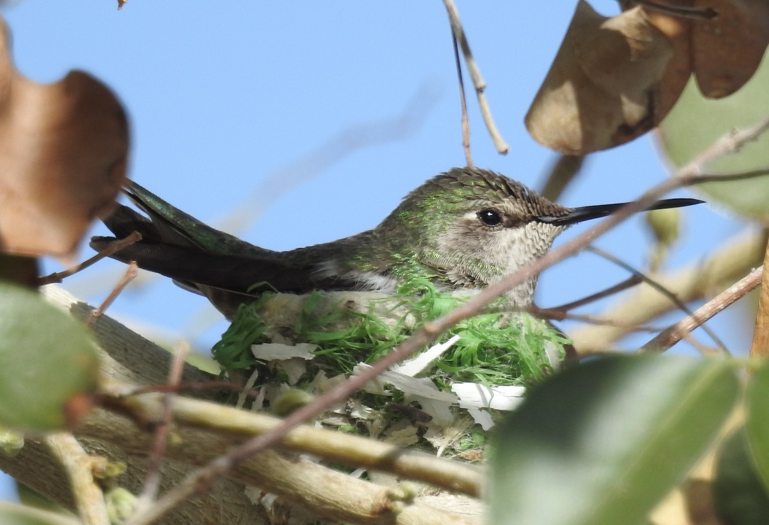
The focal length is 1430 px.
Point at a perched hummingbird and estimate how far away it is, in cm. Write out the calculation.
Position in the image: (381, 256)
Edges: (95, 246), (695, 200)
Apparent size = sqrt((695 - 95)^2 + (246 - 200)^2) = 602 px
Real size ≈ 7.7 cm
Depth = focal length * real size / apparent size = 1430 * 7.7 / 602 = 18.3 cm
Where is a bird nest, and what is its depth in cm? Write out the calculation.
Position in the image: (410, 387)
Edges: (216, 344), (542, 378)
Apparent size = sqrt((542 - 216)^2 + (378 - 344)^2) = 328 px
Real size ≈ 3.6 cm
Depth = focal length * real size / apparent size = 1430 * 3.6 / 328 = 15.7 cm
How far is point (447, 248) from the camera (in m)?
0.184
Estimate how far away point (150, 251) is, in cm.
16.2
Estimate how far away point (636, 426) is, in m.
0.095
